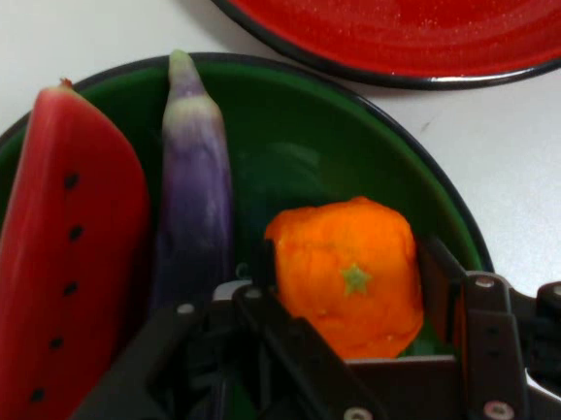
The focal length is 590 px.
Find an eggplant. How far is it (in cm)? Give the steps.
Position in the image: (194, 210)
Edge pixels: (162, 181), (231, 186)
Size in the image = √((231 − 162)² + (186 − 181)²) = 69 px
Real size ≈ 2.4 cm
Distance = focal length × real size / size in the image = 590 × 2.4 / 69 = 20.5 cm
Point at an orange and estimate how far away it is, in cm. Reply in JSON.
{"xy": [347, 288], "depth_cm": 17.8}
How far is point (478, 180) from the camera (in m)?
0.24
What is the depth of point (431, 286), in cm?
17.1
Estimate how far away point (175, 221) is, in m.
0.20
